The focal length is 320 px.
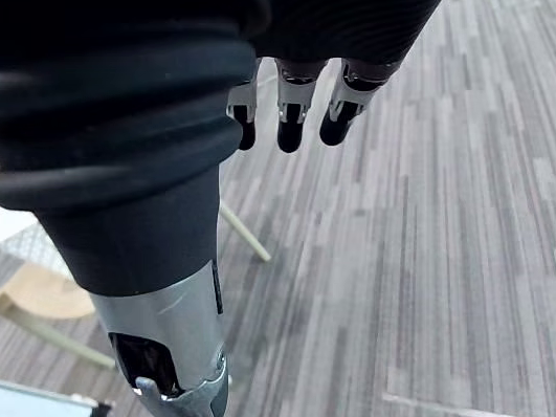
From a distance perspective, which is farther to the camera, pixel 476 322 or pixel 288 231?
pixel 288 231

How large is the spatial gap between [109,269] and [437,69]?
4.644 ft

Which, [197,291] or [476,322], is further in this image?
[476,322]

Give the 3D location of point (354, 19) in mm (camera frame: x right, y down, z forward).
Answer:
(19, -46, 81)

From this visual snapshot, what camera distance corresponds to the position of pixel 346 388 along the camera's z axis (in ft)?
2.15

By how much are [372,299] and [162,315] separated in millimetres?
757

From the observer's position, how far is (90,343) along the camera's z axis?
36.81 inches

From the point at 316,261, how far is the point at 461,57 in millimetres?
956

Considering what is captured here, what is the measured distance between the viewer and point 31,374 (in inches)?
38.14

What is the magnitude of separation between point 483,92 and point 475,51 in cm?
25.3

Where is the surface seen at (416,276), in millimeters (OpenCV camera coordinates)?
(323, 160, 762)

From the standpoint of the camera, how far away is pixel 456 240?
785 millimetres

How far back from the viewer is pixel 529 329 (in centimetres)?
61.9

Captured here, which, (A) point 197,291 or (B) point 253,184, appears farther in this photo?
(B) point 253,184

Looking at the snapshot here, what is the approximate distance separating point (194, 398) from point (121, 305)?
1.60 inches

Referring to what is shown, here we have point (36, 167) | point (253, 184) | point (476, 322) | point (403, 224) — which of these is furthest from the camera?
point (253, 184)

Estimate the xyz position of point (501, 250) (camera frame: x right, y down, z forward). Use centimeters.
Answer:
(49.4, 9.5, 73.5)

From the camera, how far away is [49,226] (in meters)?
0.06

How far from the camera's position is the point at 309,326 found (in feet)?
2.53

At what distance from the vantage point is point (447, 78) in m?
1.18

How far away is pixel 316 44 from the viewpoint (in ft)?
0.29

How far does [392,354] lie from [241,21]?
29.08 inches

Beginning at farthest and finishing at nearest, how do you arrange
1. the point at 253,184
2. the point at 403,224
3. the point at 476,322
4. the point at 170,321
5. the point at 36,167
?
1. the point at 253,184
2. the point at 403,224
3. the point at 476,322
4. the point at 170,321
5. the point at 36,167
